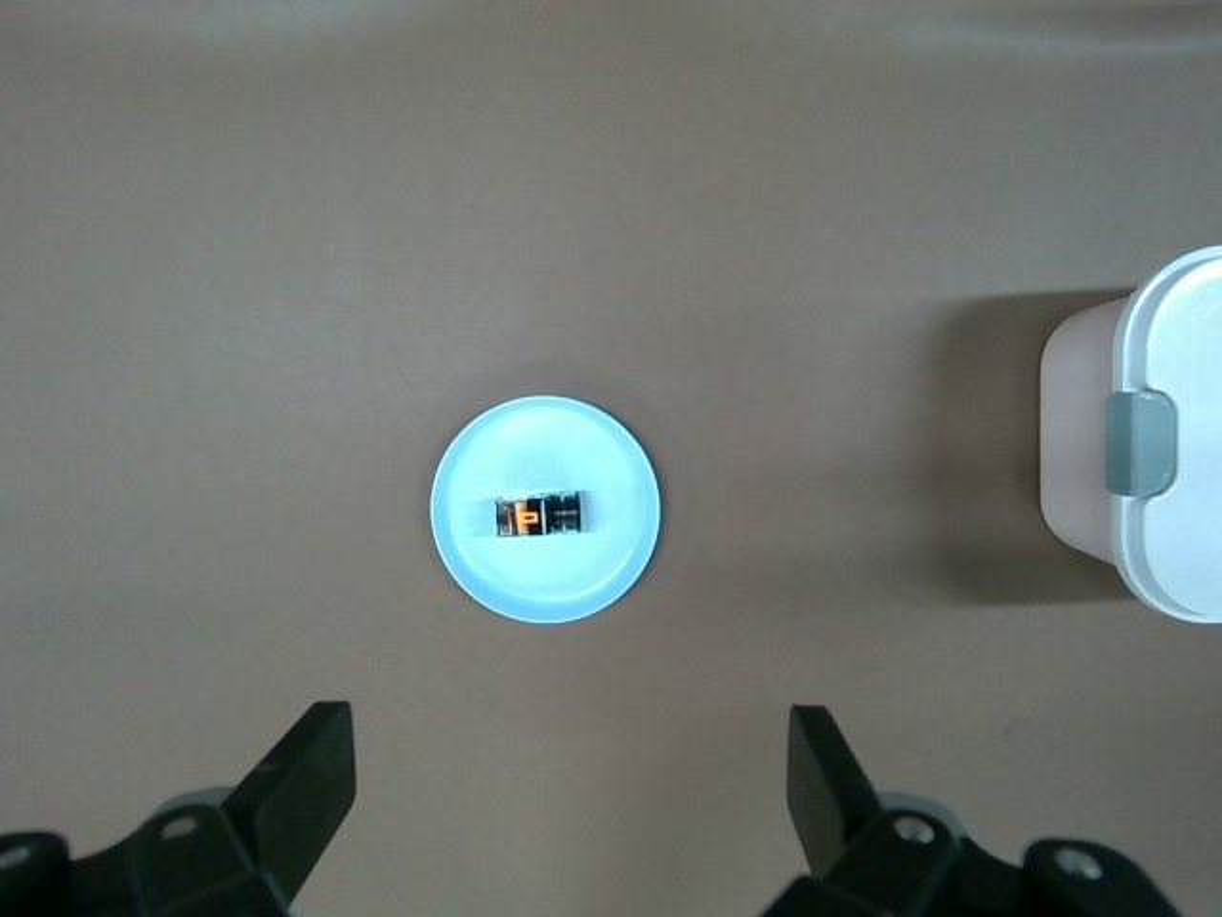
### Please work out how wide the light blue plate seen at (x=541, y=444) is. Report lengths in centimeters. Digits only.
18.7

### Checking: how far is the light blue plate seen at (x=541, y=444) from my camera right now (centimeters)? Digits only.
60.9

